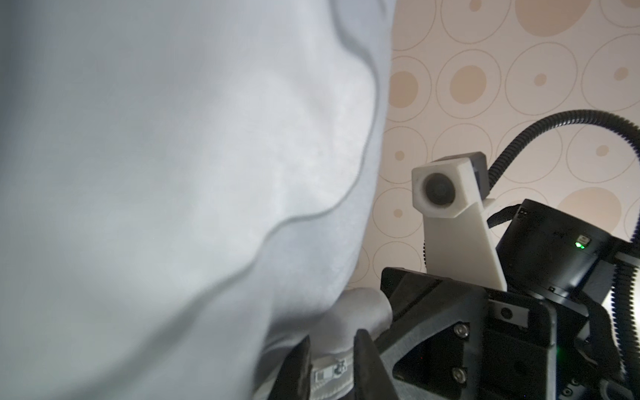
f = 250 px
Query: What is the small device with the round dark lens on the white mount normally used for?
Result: It is normally used as a camera to capture images.
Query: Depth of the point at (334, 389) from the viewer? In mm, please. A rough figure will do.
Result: Approximately 108mm.
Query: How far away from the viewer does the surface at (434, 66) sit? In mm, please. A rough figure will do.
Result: Estimated at 417mm.
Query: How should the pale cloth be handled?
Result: Grip gently and avoid snagging it
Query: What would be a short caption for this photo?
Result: Robot gripper beside pale fabric
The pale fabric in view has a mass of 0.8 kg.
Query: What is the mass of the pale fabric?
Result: 0.8 kg
